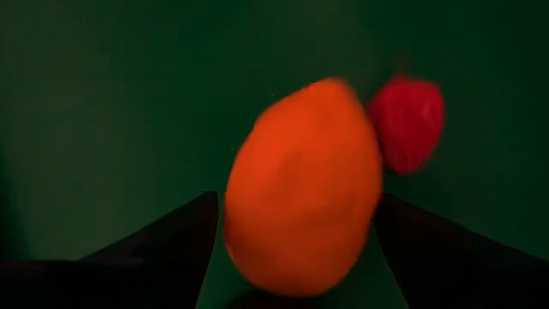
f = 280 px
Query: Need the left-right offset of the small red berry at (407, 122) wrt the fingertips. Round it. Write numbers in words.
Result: right four centimetres
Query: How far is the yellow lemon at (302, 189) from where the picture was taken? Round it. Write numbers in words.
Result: nine centimetres
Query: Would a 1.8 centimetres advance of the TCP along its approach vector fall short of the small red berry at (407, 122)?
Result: no
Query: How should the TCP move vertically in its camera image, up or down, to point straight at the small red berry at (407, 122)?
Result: up
